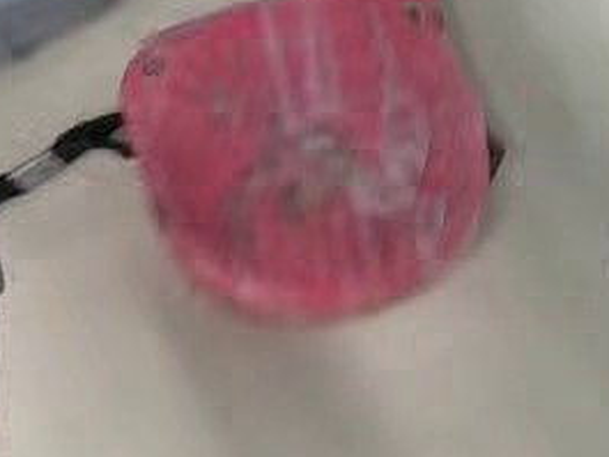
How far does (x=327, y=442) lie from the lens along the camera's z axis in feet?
0.483

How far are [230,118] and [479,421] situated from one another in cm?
6.5

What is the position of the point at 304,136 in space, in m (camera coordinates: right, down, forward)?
(0.000, -0.016, 0.154)

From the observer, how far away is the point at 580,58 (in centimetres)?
17.7

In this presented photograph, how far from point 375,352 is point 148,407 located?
39 millimetres

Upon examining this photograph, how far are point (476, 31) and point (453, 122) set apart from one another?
3.0 centimetres

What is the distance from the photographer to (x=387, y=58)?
0.524ft

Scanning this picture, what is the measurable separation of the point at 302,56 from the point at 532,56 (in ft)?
0.157

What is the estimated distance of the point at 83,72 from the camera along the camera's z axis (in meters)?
0.169

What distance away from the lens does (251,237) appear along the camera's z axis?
14.9cm

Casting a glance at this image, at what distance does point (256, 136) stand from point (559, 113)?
5.9 cm

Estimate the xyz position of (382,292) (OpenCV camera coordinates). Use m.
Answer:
(0.012, 0.010, 0.149)

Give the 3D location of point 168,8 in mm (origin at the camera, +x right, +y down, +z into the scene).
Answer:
(-27, -43, 175)

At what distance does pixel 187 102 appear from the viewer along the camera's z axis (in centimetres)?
15.5

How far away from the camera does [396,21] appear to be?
6.39 inches

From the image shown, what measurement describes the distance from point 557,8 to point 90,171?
3.80 inches

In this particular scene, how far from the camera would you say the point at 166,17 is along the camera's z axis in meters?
0.174

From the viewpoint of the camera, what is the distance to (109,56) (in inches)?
6.72
